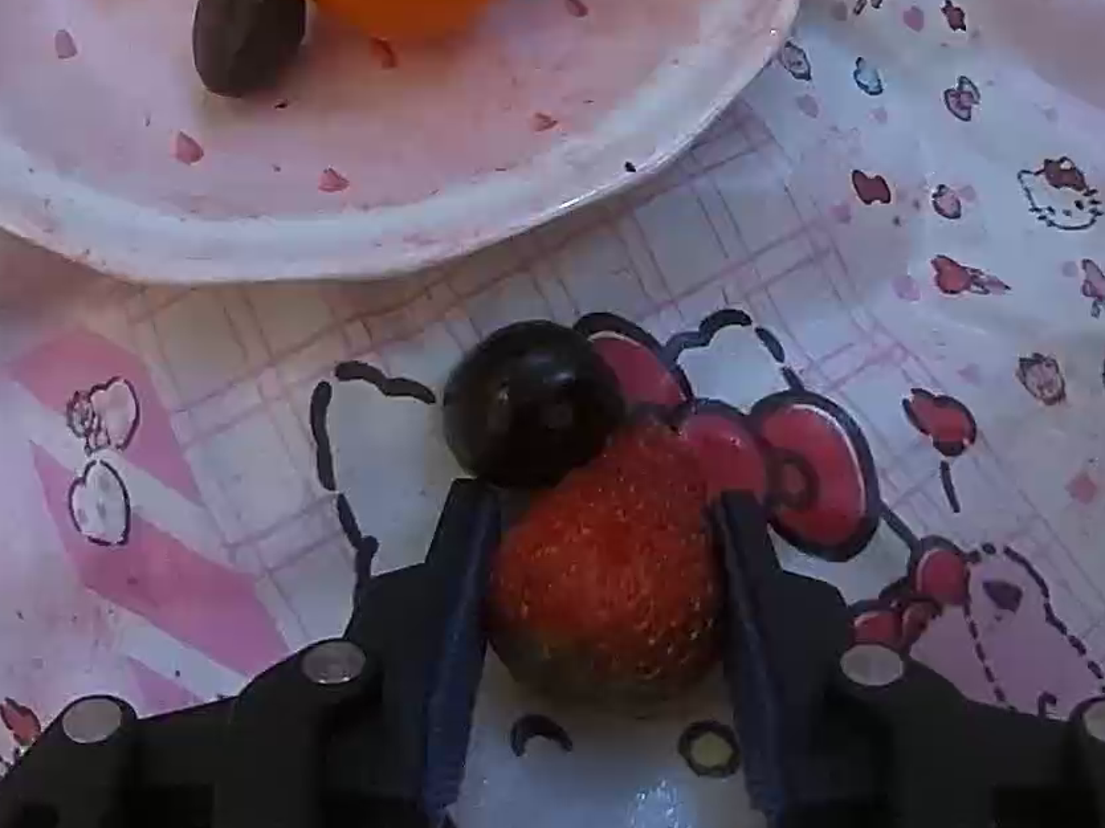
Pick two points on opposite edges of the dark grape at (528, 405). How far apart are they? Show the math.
Actual span ≈ 2.6 cm
Opposite edges: (454, 455), (602, 356)
Span in pixels = √((602 - 454)² + (455 - 356)²) = 178 px
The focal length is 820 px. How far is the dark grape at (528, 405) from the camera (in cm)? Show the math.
Distance from the camera = focal length × actual span / span in pixels = 820 × 2.6 / 178 = 12.0 cm
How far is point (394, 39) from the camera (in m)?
0.138
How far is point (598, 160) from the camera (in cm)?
12.3
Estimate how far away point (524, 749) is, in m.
0.105
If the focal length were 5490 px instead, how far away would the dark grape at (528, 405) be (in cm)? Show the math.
Distance from the camera = focal length × actual span / span in pixels = 5490 × 2.6 / 178 = 80.2 cm
